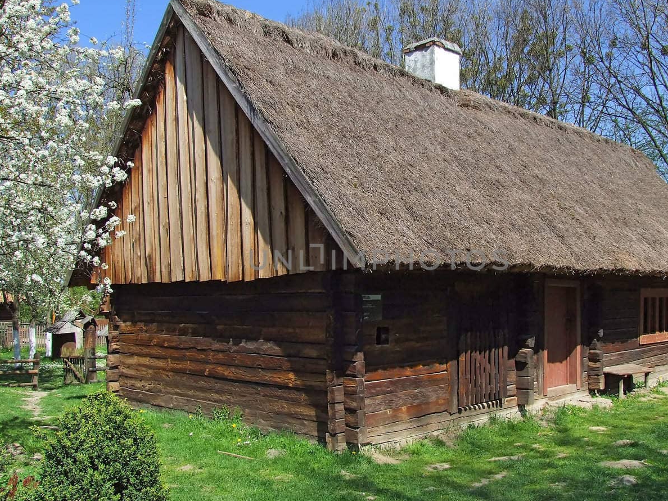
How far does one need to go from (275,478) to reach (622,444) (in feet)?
14.2

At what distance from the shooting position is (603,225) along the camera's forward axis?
11783 mm

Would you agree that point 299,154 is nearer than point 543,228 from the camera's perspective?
Yes

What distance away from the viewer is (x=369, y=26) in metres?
29.6

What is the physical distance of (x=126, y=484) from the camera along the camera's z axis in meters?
5.44

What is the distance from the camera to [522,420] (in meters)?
10.00

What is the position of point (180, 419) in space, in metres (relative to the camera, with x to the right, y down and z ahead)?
(-2.24, 2.47, 10.11)

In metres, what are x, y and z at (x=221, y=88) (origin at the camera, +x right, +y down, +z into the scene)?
(-1.49, -2.17, 9.27)

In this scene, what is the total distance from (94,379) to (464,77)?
773 inches

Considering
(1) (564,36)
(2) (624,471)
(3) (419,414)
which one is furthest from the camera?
(1) (564,36)

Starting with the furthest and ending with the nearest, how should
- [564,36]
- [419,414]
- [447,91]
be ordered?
[564,36] → [447,91] → [419,414]

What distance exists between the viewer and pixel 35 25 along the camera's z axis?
810 cm

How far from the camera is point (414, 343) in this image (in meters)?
8.64

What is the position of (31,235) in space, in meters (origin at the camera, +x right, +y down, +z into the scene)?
(-3.46, -0.17, 8.08)

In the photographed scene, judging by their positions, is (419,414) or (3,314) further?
(3,314)

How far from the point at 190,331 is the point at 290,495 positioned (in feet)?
14.1

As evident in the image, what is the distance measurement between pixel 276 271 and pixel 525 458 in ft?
12.2

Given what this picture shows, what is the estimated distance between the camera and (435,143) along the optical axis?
34.9ft

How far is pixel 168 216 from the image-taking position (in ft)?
33.9

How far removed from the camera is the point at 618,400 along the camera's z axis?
459 inches

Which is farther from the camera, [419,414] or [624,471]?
[419,414]

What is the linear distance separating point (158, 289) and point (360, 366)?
178 inches

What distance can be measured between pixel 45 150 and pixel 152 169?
8.59 feet
